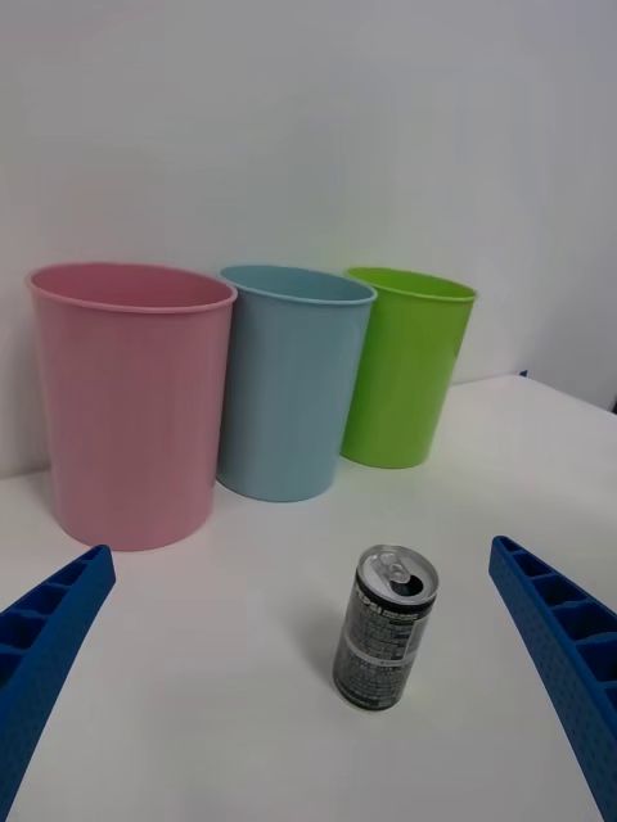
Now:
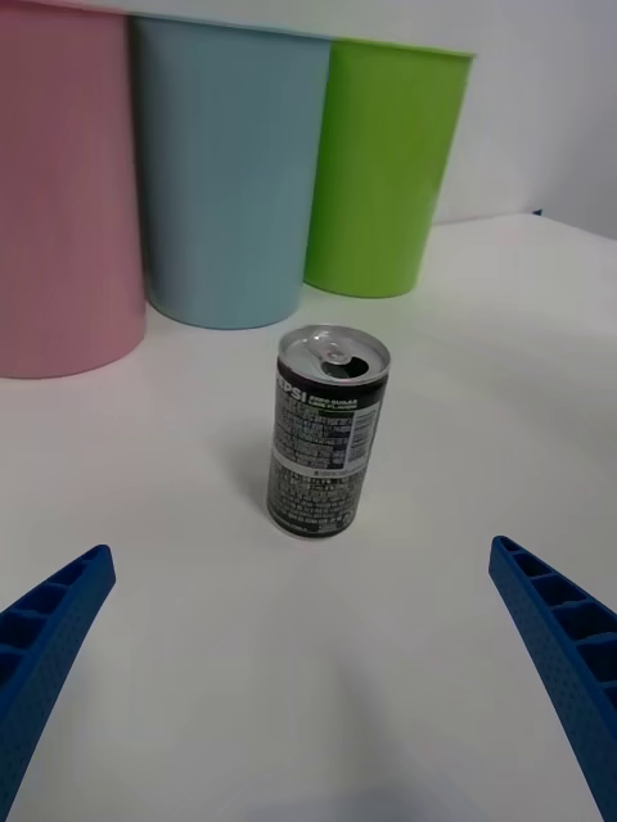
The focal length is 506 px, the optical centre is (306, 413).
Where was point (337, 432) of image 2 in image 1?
[401, 635]
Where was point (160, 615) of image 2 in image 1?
[265, 782]
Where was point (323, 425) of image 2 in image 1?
[391, 630]
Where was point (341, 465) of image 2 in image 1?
[400, 657]
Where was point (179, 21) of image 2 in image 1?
[271, 298]
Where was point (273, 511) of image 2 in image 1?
[340, 686]
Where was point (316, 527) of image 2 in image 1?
[377, 702]
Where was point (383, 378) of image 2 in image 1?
[434, 597]
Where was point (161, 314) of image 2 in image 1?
[225, 487]
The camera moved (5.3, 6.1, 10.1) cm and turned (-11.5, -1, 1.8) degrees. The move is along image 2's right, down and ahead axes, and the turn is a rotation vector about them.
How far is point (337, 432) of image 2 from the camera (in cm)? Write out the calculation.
In image 1: (401, 635)
Lens distortion: small
Without the rotation = (401, 635) rotated by (11.5, 1, -1.8) degrees = (409, 520)
Parallax in y = 520 - 432 = 88 px
Pixels from centre = 520 - 413 = 107 px
Depth = (focal length · move down - pixels from centre · move ahead) / parallax = (506 · 6.1 - 107 · 10.1) / 88 = (3086.6 - 1080.7) / 88 = 2005.9 / 88 = 22.8 cm
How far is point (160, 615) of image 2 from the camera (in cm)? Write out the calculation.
In image 1: (265, 782)
Lens distortion: small
Without the rotation = (265, 782) rotated by (11.5, 1, -1.8) degrees = (287, 645)
Parallax in x = 287 - 160 = 127 px
Pixels from centre = 287 - 306 = -19 px
Depth = (focal length · move right - pixels from centre · move ahead) / parallax = (506 · 5.3 - (-19) · 10.1) / 127 = (2681.8 - (-191.9)) / 127 = 2873.7 / 127 = 22.6 cm
